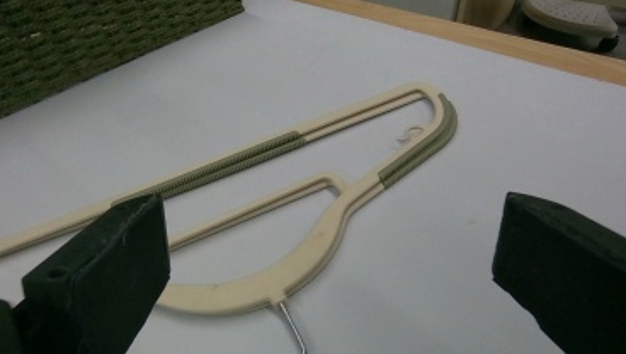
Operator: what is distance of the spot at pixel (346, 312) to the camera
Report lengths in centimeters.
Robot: ~19.6 cm
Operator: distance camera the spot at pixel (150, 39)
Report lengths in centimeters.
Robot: ~43.0 cm
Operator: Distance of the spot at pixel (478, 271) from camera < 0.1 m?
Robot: No
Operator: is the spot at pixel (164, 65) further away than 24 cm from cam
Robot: Yes
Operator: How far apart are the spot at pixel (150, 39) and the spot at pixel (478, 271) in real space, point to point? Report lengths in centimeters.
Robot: ~42.0 cm
